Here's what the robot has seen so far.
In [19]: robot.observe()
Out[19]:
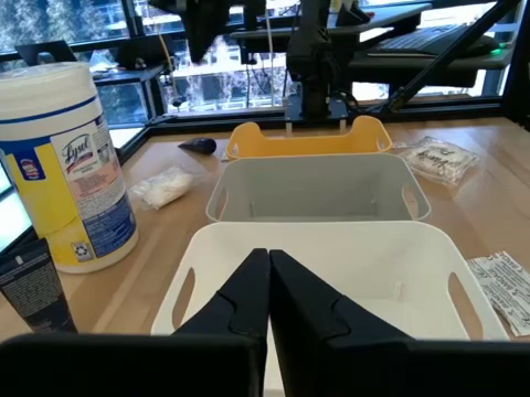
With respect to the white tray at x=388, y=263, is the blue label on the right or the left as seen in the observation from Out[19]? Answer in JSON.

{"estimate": "left"}

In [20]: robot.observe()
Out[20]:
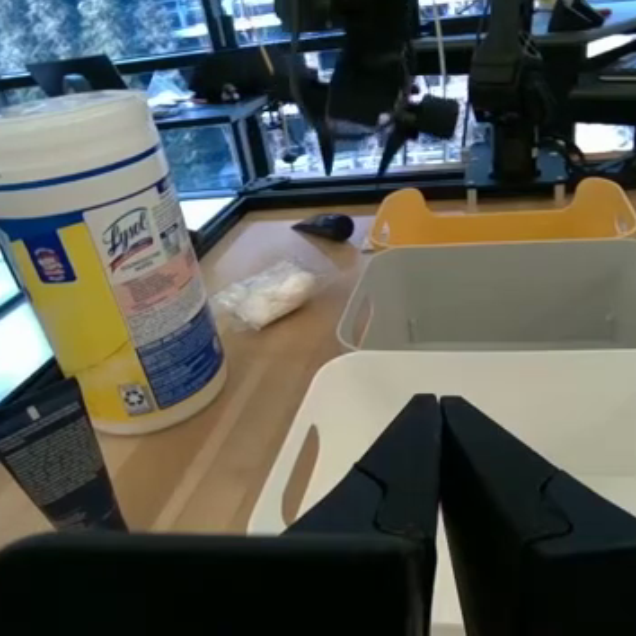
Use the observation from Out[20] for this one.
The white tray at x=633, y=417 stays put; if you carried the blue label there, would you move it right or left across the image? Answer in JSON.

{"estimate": "right"}

